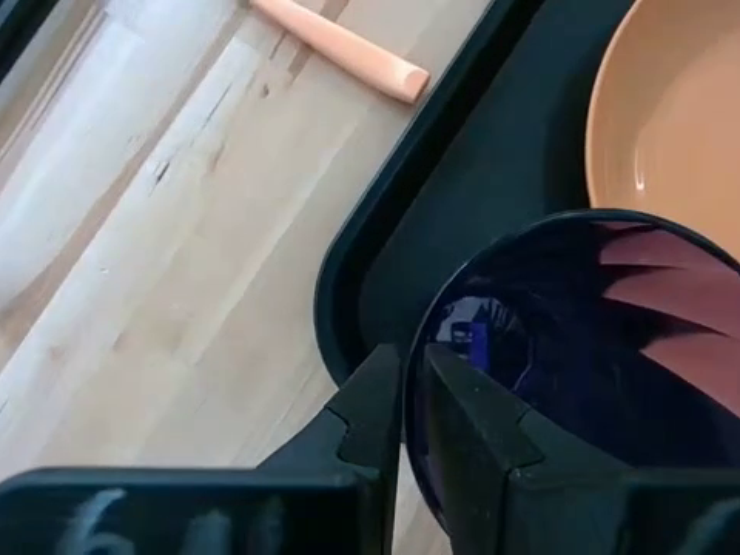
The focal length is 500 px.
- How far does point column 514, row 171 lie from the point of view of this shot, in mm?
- It's roughly 274 mm from the lens.
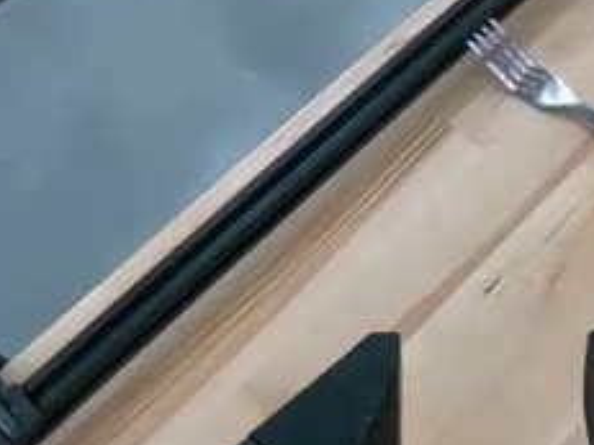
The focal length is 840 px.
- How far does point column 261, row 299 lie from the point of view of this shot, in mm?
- It's roughly 433 mm from the lens.
